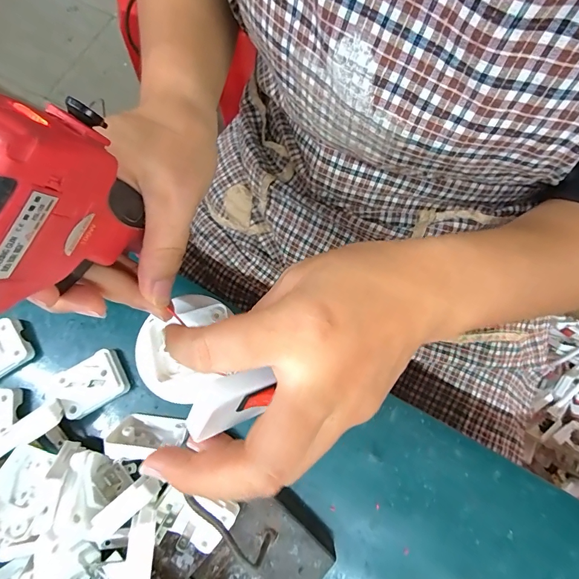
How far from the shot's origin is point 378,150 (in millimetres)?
222

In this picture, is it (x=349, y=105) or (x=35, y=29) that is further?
(x=35, y=29)

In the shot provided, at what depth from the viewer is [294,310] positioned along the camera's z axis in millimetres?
143

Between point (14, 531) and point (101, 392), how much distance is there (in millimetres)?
90

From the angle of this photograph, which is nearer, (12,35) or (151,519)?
(151,519)

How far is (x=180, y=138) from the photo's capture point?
181 mm

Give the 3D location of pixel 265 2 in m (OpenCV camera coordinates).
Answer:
(-0.013, -0.159, 0.198)

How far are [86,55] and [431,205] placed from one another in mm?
1482

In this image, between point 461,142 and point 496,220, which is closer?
point 461,142

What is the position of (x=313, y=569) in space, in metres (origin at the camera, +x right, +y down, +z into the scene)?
(0.015, 0.177, 0.227)

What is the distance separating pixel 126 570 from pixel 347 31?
321mm

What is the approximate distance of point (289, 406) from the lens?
13.7cm

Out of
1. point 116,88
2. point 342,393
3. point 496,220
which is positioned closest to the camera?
point 342,393

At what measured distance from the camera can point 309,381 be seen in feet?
0.464

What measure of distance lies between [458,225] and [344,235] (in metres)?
0.097

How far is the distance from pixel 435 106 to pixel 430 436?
21.6 centimetres

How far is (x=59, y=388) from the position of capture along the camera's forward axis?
0.886ft

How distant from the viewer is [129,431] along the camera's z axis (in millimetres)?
252

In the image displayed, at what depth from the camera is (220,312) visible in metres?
0.214

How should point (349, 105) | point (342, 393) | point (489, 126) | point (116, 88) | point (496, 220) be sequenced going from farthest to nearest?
point (116, 88), point (496, 220), point (349, 105), point (489, 126), point (342, 393)

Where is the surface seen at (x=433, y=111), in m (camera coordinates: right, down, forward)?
(0.072, -0.089, 0.179)

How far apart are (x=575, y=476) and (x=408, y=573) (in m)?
0.458

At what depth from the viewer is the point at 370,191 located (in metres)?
0.295
